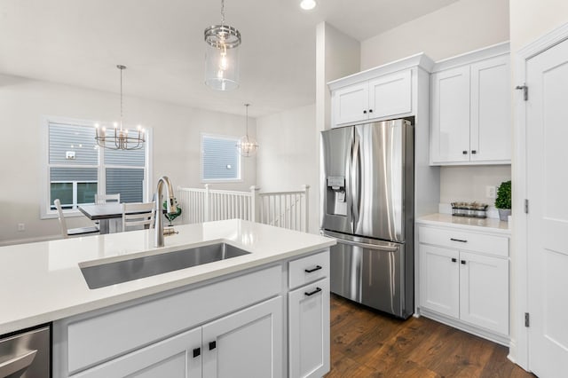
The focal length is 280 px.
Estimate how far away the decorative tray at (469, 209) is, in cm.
265.4
